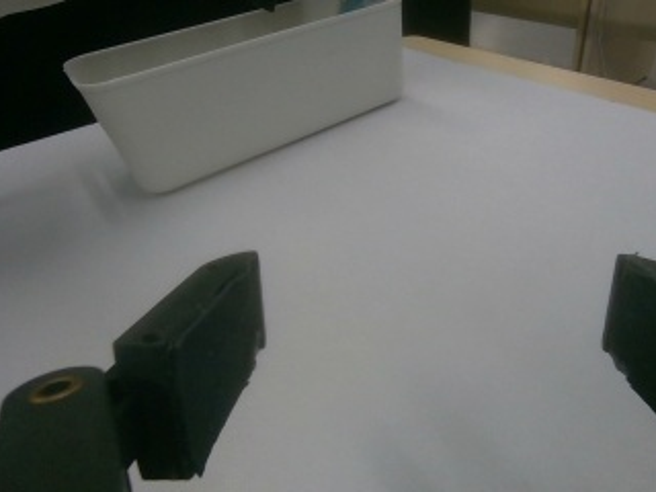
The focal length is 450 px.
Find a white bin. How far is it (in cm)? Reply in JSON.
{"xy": [208, 93], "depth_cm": 33.7}
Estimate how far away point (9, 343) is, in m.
0.251
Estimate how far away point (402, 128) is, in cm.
41.0
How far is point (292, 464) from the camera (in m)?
0.186
